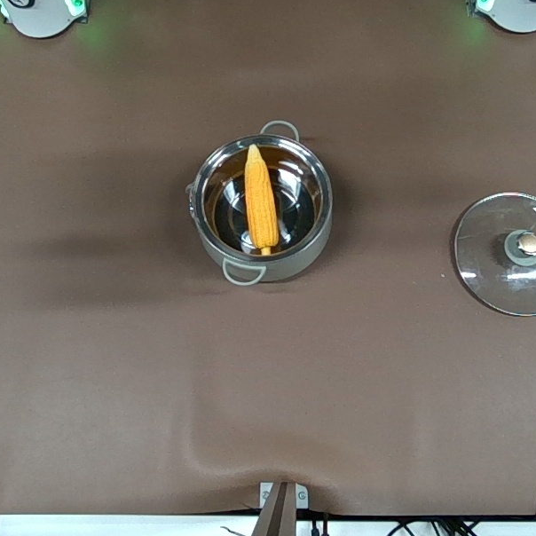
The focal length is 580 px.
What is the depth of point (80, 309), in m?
1.075
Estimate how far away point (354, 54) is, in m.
1.248
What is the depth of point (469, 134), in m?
1.177
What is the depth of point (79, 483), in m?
0.973
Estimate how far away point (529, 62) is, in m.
1.233
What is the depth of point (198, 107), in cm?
121.7
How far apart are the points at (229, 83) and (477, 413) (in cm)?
79.4
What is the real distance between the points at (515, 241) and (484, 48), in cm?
45.5
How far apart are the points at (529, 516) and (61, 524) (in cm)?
76.0
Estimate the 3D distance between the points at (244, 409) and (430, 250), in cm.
44.5
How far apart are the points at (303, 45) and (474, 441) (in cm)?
83.3
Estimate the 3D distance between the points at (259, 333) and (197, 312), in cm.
12.0
